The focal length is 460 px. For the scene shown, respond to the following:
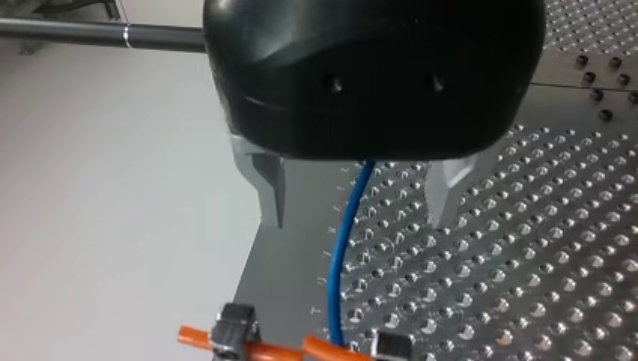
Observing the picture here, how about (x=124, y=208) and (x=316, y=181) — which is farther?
(x=124, y=208)

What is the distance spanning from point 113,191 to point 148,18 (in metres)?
0.871

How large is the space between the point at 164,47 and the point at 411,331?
48.3cm

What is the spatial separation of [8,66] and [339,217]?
1887mm

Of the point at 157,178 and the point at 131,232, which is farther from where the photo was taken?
the point at 157,178

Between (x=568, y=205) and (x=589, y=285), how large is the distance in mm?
65

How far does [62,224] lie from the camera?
1.116m

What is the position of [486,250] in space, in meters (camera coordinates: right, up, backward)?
(0.103, -0.035, -0.289)

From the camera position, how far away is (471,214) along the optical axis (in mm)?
315

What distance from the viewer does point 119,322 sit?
2.991 feet

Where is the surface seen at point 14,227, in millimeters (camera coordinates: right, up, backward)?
(-755, -81, -1116)

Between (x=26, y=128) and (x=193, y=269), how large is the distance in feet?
2.798

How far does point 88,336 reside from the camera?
89.2 cm

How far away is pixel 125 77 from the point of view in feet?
5.310

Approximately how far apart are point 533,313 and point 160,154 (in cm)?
122.1

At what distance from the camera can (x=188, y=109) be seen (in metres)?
1.474

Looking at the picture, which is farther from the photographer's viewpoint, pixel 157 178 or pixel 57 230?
pixel 157 178

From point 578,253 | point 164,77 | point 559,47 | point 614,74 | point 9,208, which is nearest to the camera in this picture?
point 578,253

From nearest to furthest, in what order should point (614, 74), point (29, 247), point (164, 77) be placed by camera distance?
point (614, 74), point (29, 247), point (164, 77)

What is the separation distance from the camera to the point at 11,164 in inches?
51.07

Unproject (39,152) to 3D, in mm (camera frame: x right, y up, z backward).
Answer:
(-828, 123, -1337)

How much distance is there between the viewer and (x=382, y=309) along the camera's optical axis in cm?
26.2

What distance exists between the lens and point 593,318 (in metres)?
0.255
